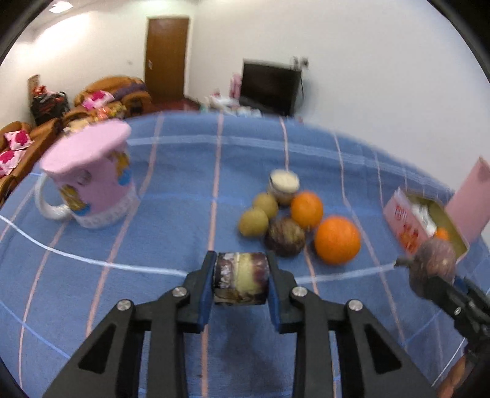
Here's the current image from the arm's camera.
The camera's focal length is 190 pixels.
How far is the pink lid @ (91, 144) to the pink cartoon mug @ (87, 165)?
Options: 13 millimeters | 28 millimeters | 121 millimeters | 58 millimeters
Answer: 28 millimeters
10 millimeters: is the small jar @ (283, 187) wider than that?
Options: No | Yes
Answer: Yes
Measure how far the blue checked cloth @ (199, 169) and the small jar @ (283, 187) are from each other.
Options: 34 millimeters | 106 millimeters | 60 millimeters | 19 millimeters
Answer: 106 millimeters
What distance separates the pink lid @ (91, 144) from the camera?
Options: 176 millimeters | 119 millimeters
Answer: 119 millimeters
